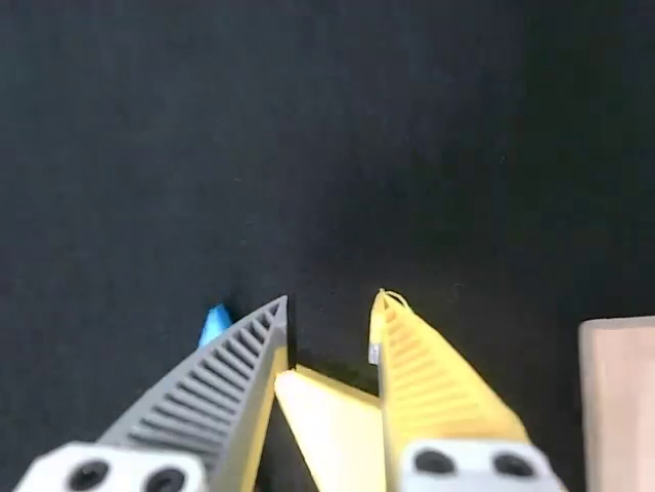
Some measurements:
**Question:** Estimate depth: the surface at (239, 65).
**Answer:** 0.138 m

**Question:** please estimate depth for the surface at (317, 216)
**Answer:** 0.140 m

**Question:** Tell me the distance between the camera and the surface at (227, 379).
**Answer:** 0.096 m

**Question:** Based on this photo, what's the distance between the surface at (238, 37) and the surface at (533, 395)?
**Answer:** 0.135 m

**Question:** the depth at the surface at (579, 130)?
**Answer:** 0.128 m

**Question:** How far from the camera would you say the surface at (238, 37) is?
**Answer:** 0.137 m

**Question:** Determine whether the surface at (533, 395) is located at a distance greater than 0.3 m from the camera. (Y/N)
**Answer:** N

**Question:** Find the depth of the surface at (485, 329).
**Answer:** 0.136 m

